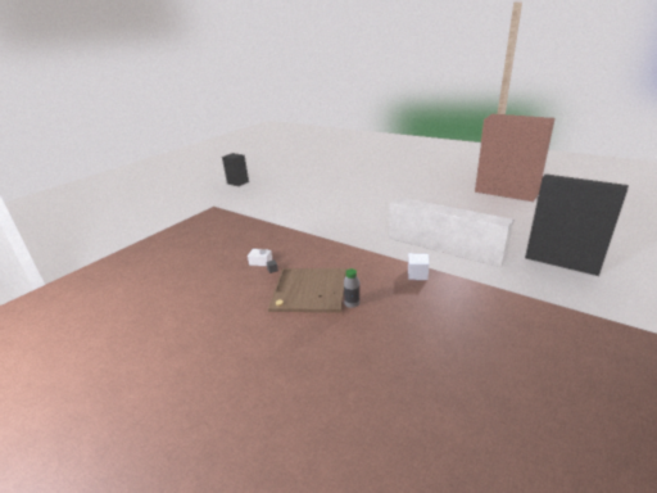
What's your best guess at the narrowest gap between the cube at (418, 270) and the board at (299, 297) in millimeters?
195

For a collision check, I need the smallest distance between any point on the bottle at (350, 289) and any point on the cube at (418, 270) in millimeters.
182

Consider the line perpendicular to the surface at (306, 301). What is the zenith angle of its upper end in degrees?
0

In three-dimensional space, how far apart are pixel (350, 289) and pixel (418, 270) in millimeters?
242

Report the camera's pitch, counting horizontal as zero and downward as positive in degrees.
30

